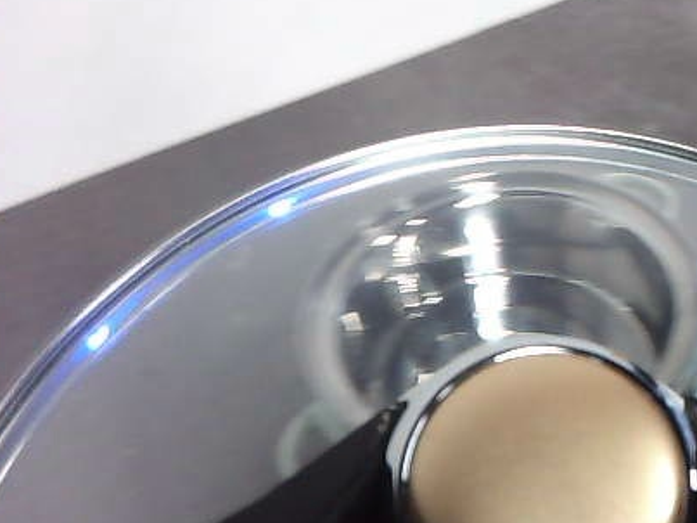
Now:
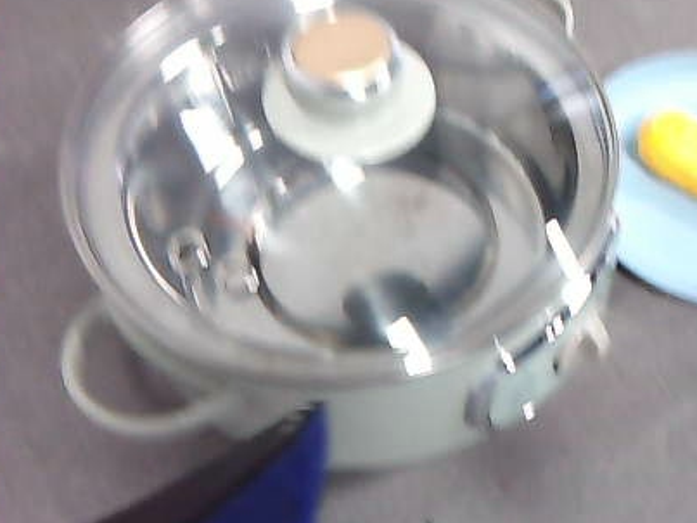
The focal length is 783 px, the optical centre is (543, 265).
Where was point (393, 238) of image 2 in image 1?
hidden
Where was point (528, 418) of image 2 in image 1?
out of view
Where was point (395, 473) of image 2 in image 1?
out of view
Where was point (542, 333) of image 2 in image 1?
hidden
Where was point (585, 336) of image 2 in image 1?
hidden
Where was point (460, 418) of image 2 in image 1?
hidden
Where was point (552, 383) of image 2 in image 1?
hidden
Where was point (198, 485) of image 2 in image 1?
on the gripper
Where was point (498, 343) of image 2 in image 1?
hidden
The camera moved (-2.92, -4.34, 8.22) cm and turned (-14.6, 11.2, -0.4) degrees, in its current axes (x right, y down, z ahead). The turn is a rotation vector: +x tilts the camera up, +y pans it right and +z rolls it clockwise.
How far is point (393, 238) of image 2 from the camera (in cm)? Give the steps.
Same point in image 1: hidden, so can't triangulate
Depth ≈ 46.4 cm
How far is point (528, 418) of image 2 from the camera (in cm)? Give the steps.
Same point in image 1: out of view, so can't triangulate
Depth ≈ 44.1 cm
